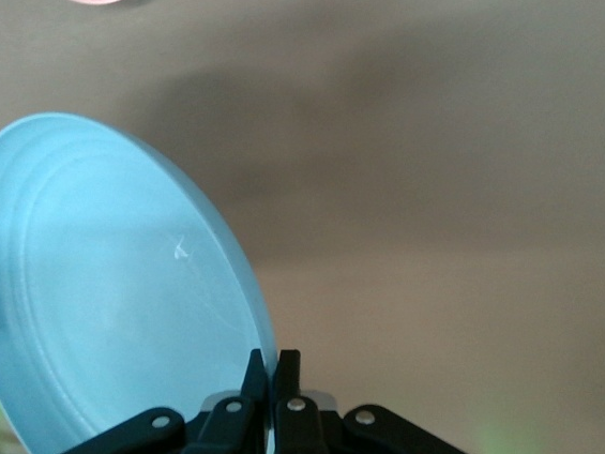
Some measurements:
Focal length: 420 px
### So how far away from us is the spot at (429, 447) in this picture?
9.7 cm.

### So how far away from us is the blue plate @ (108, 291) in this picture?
22.5 cm.

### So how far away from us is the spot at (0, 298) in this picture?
23.0 cm.

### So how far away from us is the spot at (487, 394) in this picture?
49.7 cm.

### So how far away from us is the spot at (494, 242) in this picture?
38.7 cm.

